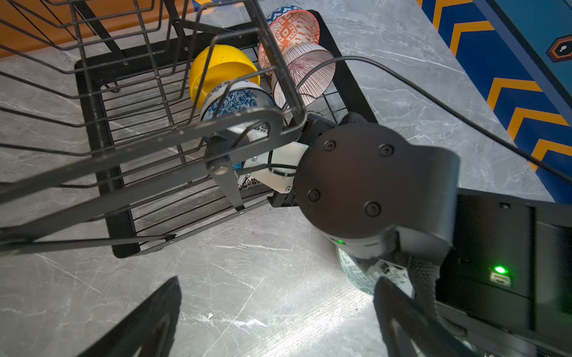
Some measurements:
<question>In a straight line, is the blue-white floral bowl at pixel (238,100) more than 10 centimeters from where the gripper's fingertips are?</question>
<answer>yes</answer>
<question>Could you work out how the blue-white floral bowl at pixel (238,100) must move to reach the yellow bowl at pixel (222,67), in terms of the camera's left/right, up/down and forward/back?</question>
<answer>left by 2.5 centimeters, up by 4.8 centimeters, forward by 1.8 centimeters</answer>
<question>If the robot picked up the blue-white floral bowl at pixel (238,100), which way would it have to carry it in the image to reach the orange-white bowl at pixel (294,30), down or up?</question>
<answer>up</answer>
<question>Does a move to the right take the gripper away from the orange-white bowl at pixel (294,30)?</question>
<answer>no</answer>
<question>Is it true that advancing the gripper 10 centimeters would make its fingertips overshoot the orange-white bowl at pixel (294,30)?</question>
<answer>no</answer>
